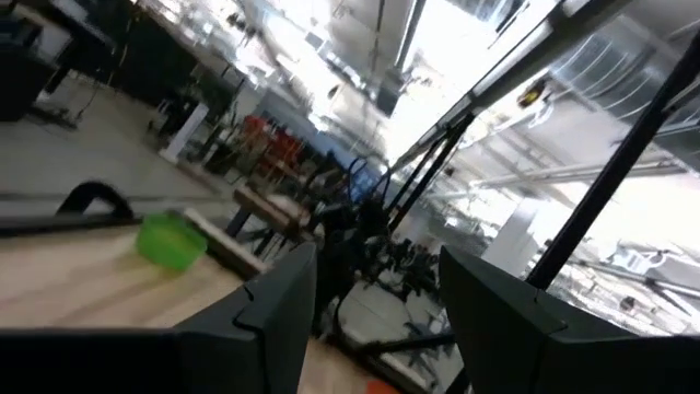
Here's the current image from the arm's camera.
Say which is more distant from the camera: point (x=462, y=24) or point (x=471, y=166).
Answer: point (x=471, y=166)
How much distance separates the camera from point (x=373, y=132)?
Answer: 5.44 m
Which sits further from the lens, point (x=231, y=314) or point (x=165, y=93)?
Answer: point (x=165, y=93)
I want to know how far point (x=165, y=93) is from point (x=513, y=122).
Answer: 4.50 m
need distance point (x=231, y=314) to point (x=462, y=24)
Answer: 3.95 m
i need the depth for point (x=513, y=122)
Answer: 4.03 m
